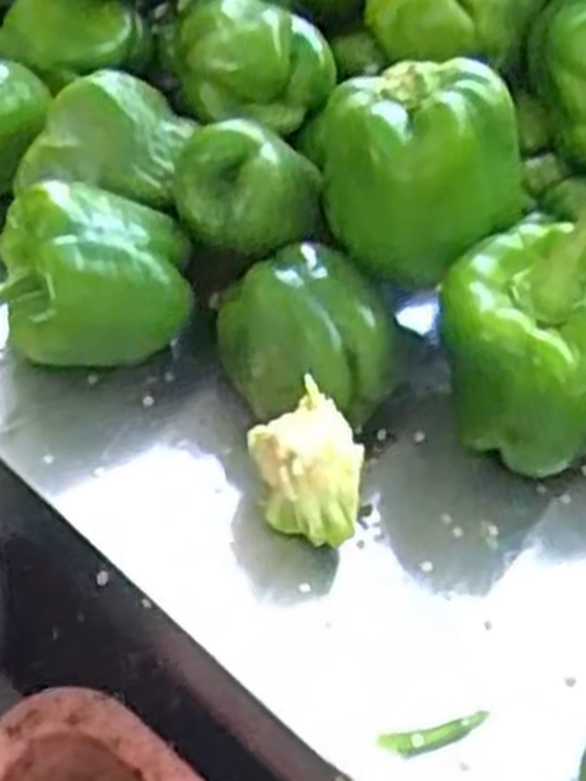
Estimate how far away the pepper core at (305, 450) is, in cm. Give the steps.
Edges: (310, 374), (310, 543)
Physical size ~ 6.8 cm
Size in pixels = 543 - 374 = 169 px
Focal length ~ 1120 px
Depth = focal length * physical size / size in pixels = 1120 * 6.8 / 169 = 45.1 cm
